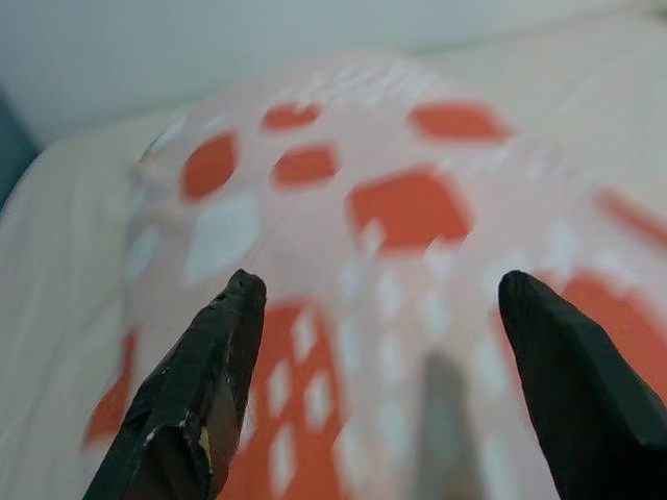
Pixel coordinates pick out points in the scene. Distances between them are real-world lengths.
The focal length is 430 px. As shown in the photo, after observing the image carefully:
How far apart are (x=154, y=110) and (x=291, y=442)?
89.9cm

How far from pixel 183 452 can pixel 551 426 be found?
0.065 meters

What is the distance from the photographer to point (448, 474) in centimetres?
12.2

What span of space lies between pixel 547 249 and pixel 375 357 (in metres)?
0.084

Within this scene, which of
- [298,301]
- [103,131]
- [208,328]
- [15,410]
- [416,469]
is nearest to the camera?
[208,328]

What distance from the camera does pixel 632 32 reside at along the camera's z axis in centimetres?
81.1

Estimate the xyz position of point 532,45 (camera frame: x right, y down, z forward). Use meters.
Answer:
(0.390, -0.408, 0.835)

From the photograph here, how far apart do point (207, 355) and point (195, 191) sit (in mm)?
220

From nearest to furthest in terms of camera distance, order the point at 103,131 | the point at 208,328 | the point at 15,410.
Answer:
the point at 208,328 < the point at 15,410 < the point at 103,131

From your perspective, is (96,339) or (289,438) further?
(96,339)

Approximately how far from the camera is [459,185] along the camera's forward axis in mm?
204

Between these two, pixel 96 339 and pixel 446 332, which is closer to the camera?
pixel 446 332

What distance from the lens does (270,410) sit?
0.148 meters

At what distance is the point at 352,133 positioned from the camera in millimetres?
261

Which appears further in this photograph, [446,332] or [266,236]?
[266,236]

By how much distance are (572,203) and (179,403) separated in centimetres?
19.4

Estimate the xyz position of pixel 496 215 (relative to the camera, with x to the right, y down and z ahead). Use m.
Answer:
(0.071, -0.015, 0.186)

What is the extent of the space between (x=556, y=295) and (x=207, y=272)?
6.62 inches

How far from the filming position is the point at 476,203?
0.634 ft

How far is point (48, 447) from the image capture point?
321mm

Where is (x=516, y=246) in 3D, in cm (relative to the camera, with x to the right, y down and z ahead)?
(7.3, -0.1, 17.1)

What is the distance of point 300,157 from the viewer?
0.250 m

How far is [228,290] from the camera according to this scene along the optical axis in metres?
0.097
